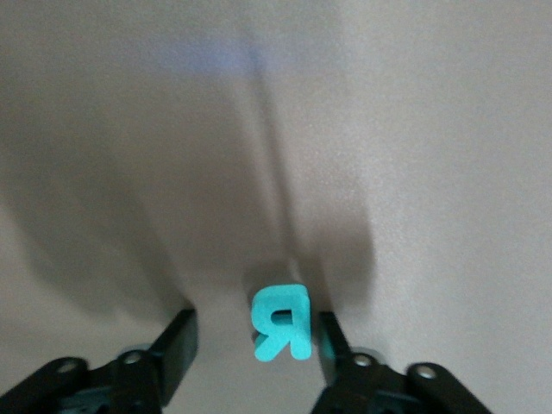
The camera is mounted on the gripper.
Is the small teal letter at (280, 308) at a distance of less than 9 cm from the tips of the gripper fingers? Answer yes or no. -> yes
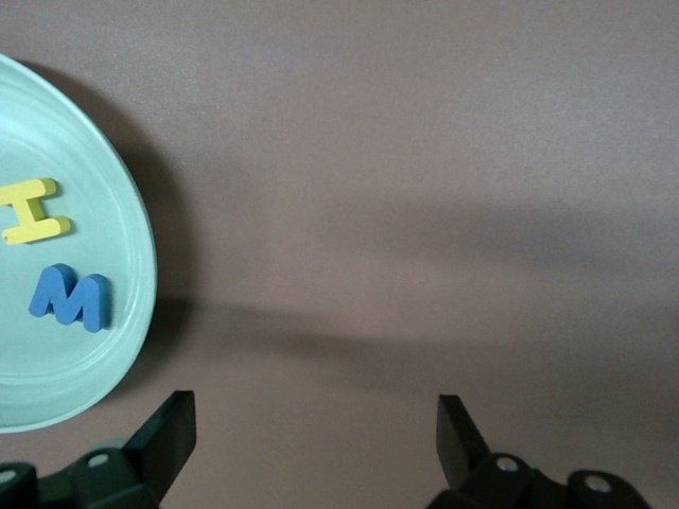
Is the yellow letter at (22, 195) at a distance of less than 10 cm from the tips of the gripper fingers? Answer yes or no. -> no
